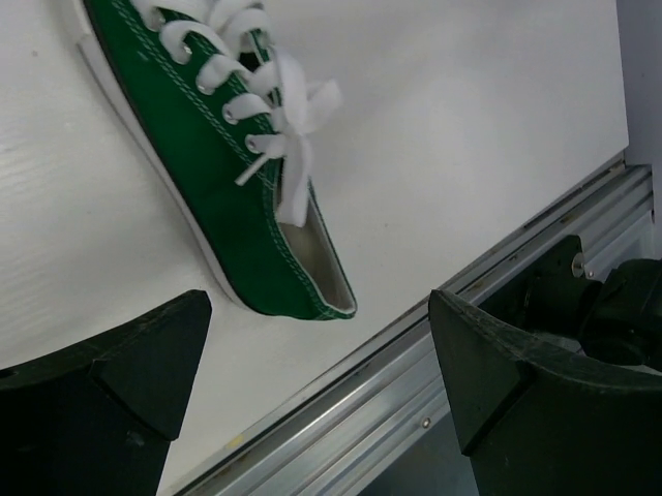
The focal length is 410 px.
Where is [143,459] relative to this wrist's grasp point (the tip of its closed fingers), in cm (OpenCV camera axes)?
(-4.2, 3.5, -4.9)

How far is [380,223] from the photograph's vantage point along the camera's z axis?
0.322 meters

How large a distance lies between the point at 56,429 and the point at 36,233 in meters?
0.173

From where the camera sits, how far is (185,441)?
0.845 feet

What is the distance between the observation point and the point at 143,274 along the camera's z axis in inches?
9.15

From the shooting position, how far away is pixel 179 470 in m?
0.258

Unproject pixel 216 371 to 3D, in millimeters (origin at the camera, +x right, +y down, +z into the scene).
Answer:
(-77, 77, 264)

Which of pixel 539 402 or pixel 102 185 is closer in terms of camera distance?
pixel 539 402

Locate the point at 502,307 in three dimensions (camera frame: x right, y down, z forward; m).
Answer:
(0.172, 0.055, 0.412)

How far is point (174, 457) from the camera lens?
0.836 feet

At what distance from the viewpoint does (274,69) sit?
17.8 centimetres

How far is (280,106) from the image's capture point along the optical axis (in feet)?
0.581

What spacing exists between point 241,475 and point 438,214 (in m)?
0.258

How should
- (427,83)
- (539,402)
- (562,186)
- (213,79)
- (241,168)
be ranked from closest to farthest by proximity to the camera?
(539,402) < (213,79) < (241,168) < (427,83) < (562,186)

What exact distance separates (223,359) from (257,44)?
0.187 metres

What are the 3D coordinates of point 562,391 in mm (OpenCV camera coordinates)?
(37, 22, 65)

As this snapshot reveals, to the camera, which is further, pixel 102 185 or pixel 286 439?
pixel 286 439

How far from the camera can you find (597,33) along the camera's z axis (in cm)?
46.2

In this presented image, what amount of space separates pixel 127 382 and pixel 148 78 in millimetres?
157

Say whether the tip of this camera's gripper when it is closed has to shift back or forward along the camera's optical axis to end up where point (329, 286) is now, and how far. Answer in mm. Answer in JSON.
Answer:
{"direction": "forward", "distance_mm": 76}

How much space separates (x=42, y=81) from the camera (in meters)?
0.197

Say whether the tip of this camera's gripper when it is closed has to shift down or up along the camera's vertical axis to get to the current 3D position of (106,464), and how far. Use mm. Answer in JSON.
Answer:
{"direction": "down", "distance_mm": 28}

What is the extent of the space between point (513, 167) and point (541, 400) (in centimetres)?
38.1

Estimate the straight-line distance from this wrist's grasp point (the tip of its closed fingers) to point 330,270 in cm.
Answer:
7.5

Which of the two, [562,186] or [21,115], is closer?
[21,115]

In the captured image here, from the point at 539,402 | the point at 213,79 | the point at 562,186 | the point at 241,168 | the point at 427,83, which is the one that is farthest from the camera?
the point at 562,186

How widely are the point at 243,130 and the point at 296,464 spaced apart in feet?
0.810
